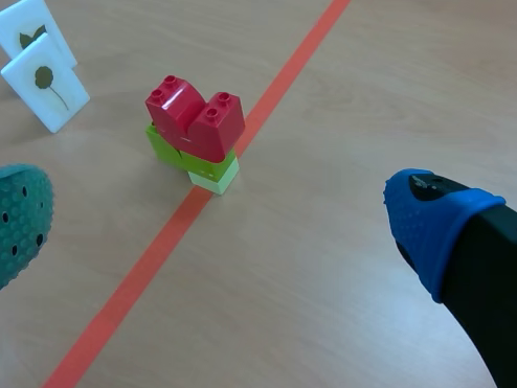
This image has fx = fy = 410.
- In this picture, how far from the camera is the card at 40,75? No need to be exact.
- 389 millimetres.
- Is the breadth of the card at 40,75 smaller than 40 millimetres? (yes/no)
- No.
